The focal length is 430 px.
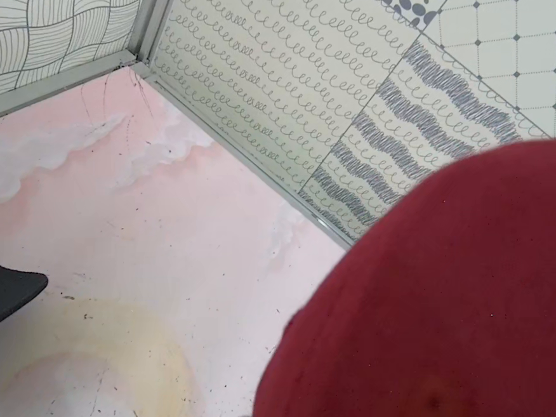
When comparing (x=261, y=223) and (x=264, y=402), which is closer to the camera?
(x=264, y=402)

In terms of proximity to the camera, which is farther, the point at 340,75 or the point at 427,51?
the point at 340,75

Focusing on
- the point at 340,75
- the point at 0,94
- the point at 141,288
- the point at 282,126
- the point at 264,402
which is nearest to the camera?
the point at 264,402

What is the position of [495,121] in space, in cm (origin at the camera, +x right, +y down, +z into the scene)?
(27.9, -10.5, 55.5)

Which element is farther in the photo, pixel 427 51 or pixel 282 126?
pixel 282 126

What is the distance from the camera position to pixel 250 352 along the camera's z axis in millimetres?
441

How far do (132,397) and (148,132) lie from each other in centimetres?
31.9

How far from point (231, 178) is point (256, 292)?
16.8 centimetres

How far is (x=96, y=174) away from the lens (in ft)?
1.56

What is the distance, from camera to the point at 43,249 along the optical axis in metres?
0.39

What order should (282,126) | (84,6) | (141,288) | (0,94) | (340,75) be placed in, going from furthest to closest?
(282,126), (340,75), (84,6), (0,94), (141,288)

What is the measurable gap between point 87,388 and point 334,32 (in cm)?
48.8

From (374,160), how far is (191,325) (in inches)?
14.36

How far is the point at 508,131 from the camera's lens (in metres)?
0.56

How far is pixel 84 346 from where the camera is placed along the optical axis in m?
0.36

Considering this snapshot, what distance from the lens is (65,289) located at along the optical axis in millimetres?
381

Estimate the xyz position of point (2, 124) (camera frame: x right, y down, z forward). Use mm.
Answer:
(-294, -84, 447)

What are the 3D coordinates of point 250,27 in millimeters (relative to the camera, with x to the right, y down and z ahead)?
(-42, -250, 624)

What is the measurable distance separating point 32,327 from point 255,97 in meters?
0.45

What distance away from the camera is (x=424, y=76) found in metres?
0.56

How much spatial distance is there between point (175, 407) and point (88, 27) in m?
0.46

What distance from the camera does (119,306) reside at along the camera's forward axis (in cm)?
39.8

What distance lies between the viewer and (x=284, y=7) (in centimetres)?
59.0
